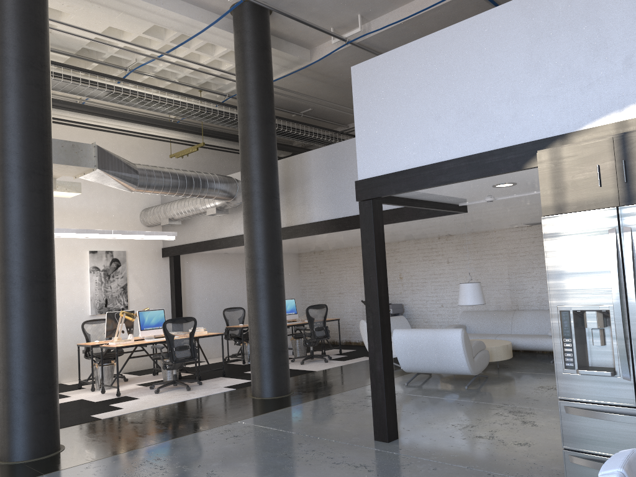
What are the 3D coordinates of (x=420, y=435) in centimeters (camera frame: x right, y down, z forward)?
(95, 174, 510)

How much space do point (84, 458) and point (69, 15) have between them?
18.6ft

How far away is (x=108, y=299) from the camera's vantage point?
33.9 feet

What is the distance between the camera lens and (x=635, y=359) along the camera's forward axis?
9.64 feet

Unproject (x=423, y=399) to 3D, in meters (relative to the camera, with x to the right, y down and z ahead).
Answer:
(1.27, 1.83, 6.63)

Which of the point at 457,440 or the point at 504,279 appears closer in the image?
the point at 457,440

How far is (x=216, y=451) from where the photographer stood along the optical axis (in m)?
4.98

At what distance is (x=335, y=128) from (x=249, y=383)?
7059 mm

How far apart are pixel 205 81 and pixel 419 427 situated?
719 cm

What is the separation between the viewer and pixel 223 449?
16.4 ft

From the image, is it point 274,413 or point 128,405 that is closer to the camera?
point 274,413

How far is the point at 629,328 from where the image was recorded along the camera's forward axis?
3000 mm

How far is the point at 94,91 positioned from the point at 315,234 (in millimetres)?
4042

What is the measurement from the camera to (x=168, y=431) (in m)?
5.80

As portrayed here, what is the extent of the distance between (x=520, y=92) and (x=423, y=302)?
7.81 metres

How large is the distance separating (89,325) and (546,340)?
765cm

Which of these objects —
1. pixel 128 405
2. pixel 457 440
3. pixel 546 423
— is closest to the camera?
pixel 457 440

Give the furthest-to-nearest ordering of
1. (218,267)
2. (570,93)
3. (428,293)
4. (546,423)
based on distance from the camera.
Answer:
(218,267)
(428,293)
(546,423)
(570,93)

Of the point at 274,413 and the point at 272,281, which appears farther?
the point at 272,281

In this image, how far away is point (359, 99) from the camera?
519cm

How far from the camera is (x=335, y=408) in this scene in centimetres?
641

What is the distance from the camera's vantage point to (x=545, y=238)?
3316 millimetres

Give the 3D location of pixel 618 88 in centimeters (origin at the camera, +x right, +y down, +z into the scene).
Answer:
(199, -105, 366)
